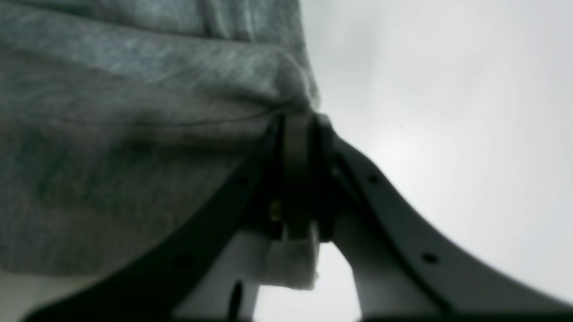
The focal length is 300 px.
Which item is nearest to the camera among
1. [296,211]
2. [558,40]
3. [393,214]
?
[393,214]

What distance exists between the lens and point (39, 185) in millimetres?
123

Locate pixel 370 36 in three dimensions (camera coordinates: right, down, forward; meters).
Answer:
(0.041, -0.061, 0.144)

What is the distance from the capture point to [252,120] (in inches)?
4.82

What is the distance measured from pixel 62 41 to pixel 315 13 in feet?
0.327

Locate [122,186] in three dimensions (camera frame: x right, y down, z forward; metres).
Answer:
(-0.065, 0.010, 0.127)

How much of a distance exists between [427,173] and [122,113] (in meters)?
0.156

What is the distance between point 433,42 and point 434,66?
0.47 inches

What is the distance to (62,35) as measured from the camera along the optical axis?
111 mm

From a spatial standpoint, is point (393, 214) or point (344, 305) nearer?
point (393, 214)

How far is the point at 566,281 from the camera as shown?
22.9cm

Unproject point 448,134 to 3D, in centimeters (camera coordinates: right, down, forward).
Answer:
(9.4, -1.6, 16.8)

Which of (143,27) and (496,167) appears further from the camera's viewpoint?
(496,167)

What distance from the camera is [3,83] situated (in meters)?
0.110

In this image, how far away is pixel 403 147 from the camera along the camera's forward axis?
0.165m

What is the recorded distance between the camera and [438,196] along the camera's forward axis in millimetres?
178

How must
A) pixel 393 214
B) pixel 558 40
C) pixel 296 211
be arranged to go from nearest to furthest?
pixel 393 214 → pixel 296 211 → pixel 558 40

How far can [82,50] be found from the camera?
11.4cm

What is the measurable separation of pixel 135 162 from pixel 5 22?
62mm

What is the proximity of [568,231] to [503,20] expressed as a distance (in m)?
0.171

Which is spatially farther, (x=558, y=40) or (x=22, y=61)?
(x=558, y=40)

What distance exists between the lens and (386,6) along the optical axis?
142mm

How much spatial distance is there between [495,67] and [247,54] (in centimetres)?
14.3
